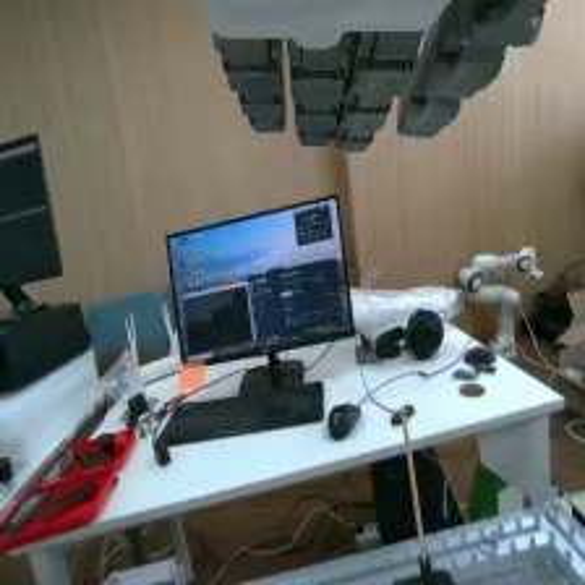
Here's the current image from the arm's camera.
Along the camera's viewing axis, the monitor at x=270, y=283 is 106.7 cm out.
The real-world length of the monitor at x=270, y=283 comes to approximately 52.7 cm.
